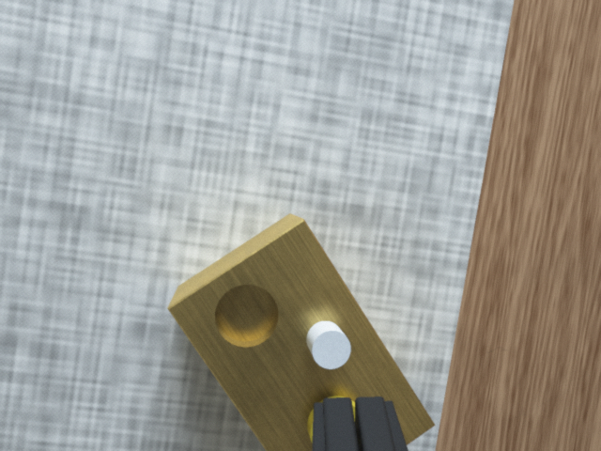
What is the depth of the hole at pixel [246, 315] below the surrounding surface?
0.7 centimetres
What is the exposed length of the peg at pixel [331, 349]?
1.2 centimetres
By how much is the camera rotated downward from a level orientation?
81 degrees
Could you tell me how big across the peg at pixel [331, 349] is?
1.2 centimetres
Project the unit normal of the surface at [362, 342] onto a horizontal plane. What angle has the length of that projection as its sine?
0 degrees
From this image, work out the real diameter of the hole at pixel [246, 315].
2.0 centimetres
